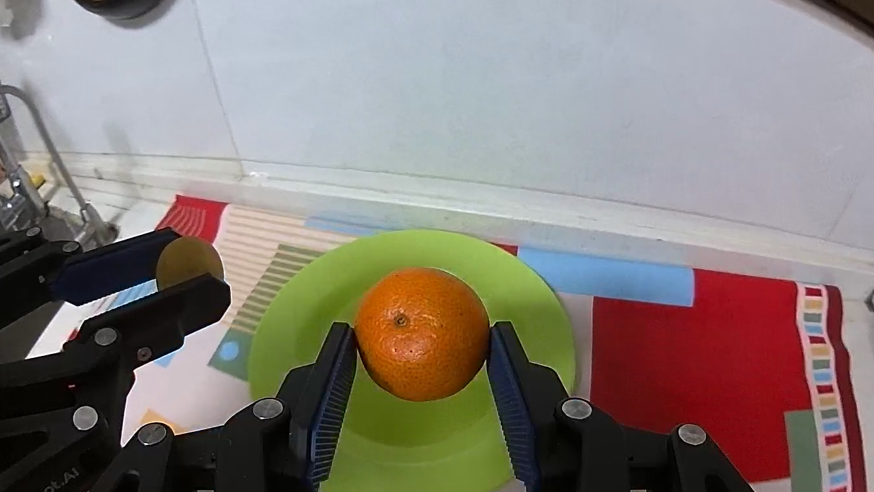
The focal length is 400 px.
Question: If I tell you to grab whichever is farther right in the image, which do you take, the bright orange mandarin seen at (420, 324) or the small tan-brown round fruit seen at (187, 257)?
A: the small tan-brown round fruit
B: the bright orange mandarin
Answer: B

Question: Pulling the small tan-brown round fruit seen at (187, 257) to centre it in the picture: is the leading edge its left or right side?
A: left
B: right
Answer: B

